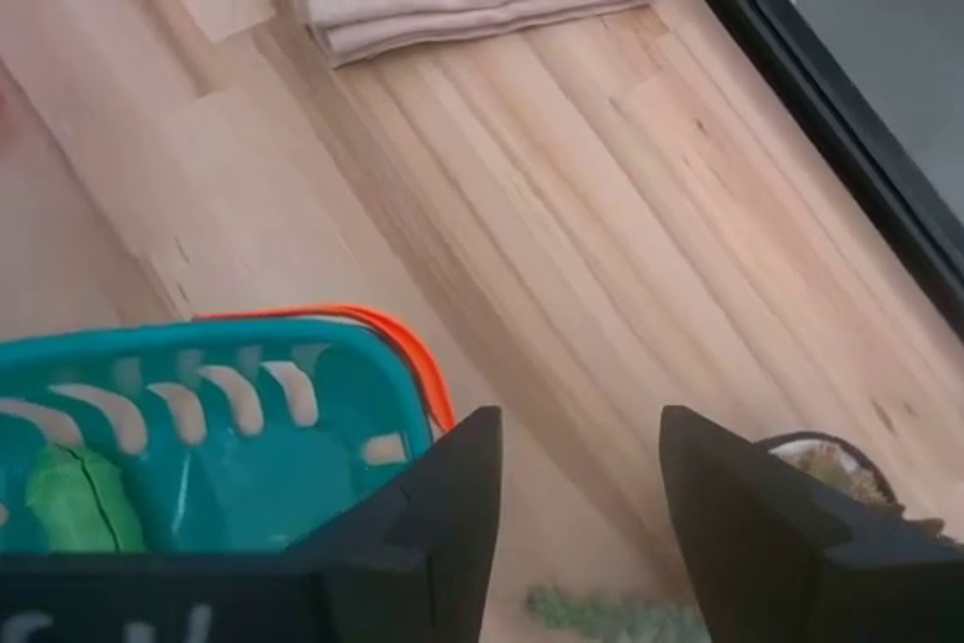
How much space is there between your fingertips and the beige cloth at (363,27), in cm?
Approximately 30.0 cm.
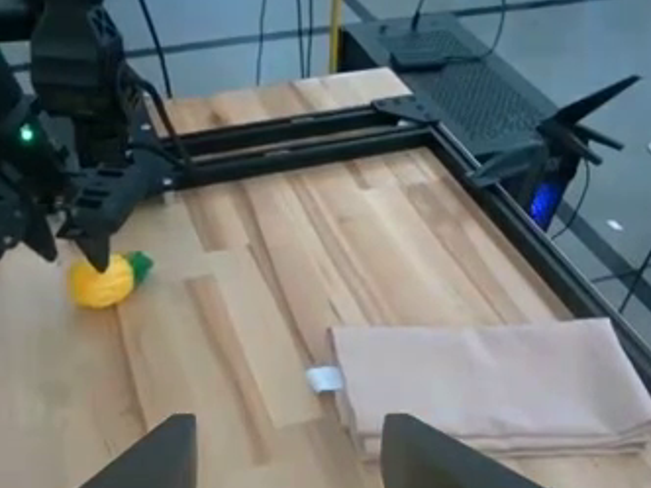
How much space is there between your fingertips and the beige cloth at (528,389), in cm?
Approximately 44.4 cm.
